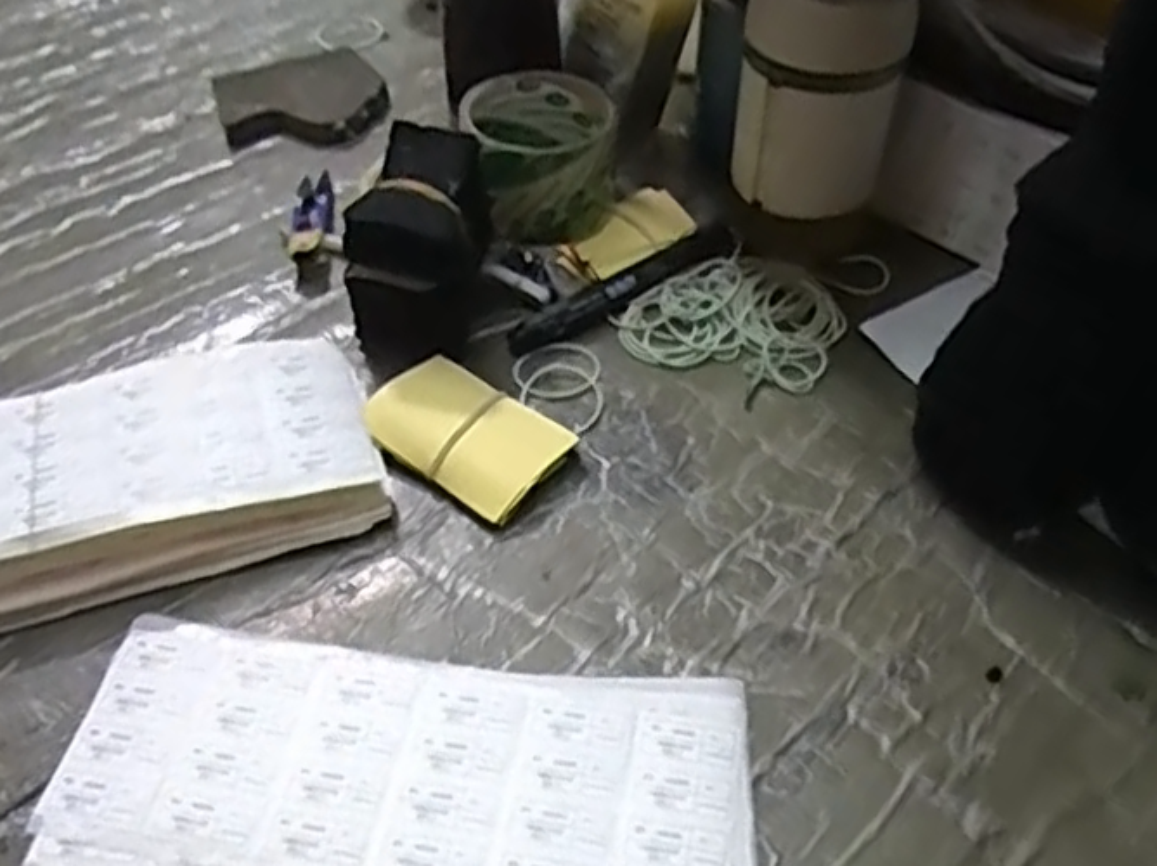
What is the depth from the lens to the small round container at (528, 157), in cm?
59.9
